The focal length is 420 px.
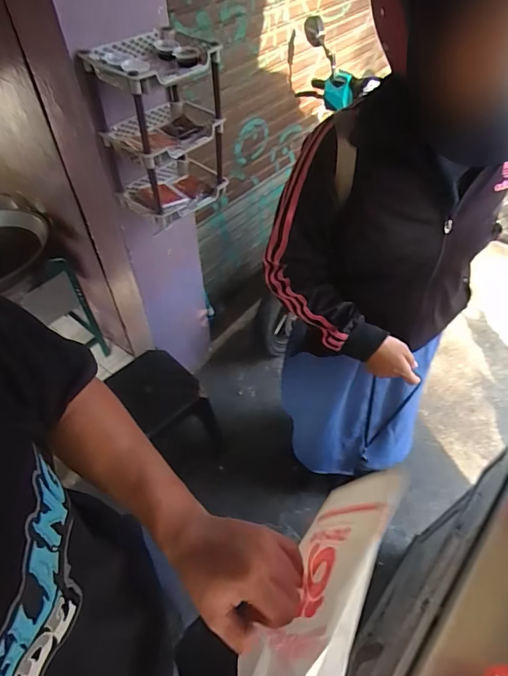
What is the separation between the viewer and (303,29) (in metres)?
1.43

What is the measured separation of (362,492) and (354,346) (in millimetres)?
523

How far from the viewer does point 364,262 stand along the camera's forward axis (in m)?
0.73

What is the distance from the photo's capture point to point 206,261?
70.18 inches

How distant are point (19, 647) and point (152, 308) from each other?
44.41 inches

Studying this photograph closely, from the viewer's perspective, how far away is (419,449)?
161.4 cm

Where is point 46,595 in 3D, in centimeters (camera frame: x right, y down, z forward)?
(-13.0, 16.2, 26.7)

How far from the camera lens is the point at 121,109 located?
0.91 meters

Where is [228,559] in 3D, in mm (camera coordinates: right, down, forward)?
(-24, 209, 400)

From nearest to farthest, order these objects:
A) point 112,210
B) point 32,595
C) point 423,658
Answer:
1. point 32,595
2. point 423,658
3. point 112,210

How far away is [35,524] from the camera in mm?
270

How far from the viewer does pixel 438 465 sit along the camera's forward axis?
61.22 inches

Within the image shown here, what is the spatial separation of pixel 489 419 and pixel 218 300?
120.2 centimetres

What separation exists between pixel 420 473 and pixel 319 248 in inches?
45.36

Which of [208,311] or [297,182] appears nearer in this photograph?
[297,182]

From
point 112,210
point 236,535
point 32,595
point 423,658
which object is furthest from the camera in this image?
point 112,210

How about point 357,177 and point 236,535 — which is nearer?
point 236,535

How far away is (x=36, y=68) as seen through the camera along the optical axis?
862 millimetres

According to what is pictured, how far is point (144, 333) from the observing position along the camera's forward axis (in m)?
1.43

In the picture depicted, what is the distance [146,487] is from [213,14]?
47.34 inches

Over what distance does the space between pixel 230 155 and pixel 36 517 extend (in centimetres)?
158.7

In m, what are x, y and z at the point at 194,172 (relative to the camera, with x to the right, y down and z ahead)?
(-0.157, -0.440, 1.126)

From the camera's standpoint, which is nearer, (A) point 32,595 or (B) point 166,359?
(A) point 32,595
